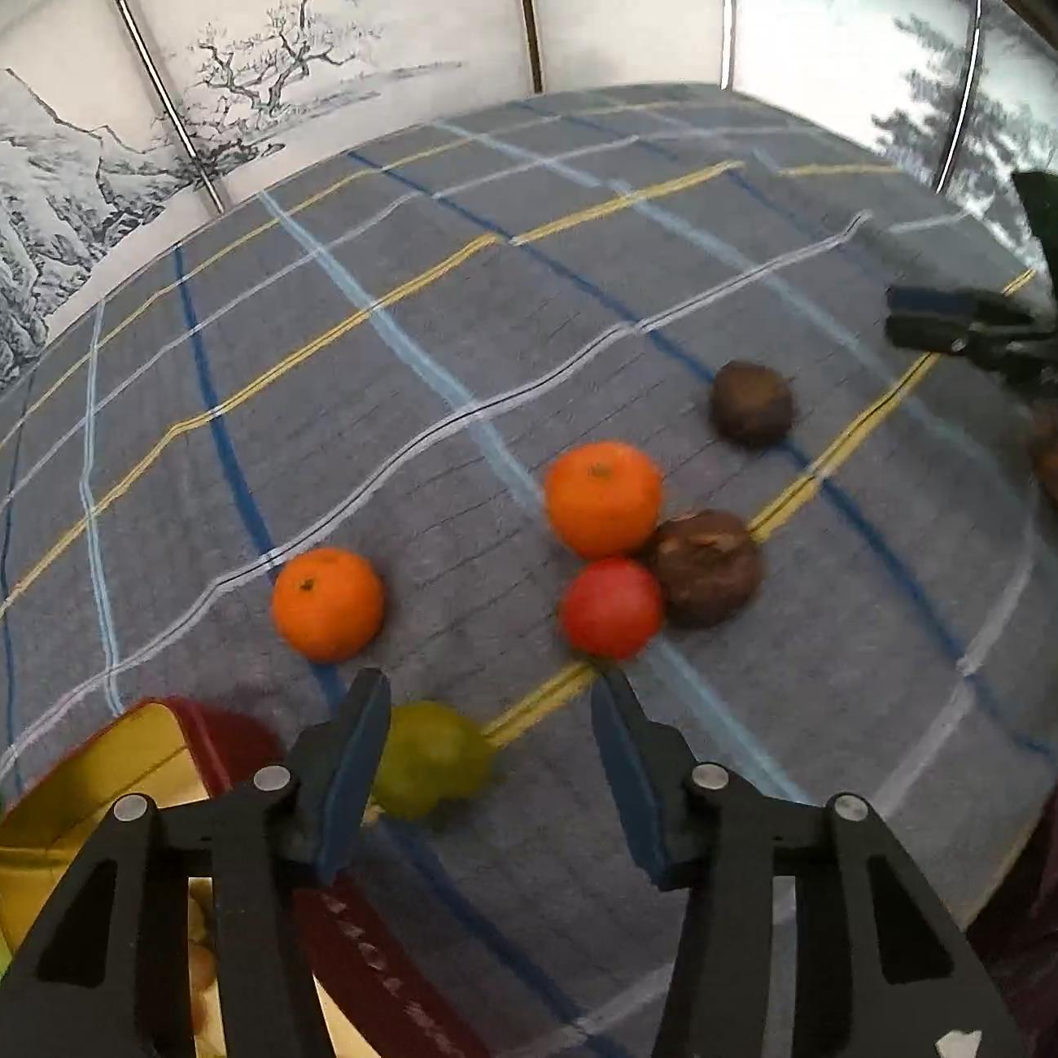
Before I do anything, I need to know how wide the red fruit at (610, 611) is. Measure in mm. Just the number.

29

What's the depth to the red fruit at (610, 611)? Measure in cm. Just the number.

14.1

